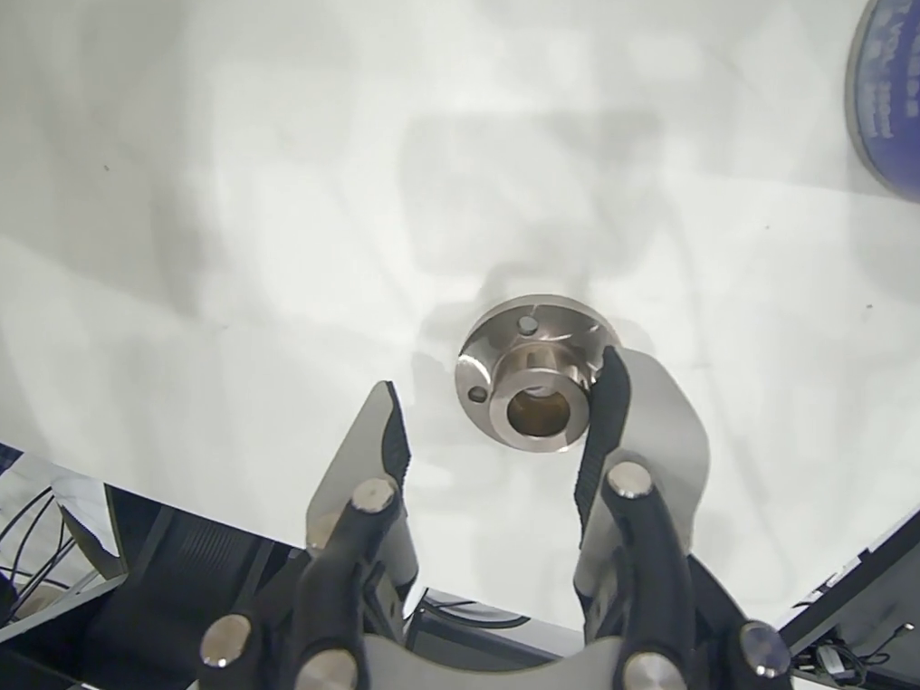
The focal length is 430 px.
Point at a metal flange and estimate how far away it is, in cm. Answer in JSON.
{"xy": [530, 382], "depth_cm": 12.0}
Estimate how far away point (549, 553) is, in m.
0.195
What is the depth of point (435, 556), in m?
0.206
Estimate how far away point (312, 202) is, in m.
0.125
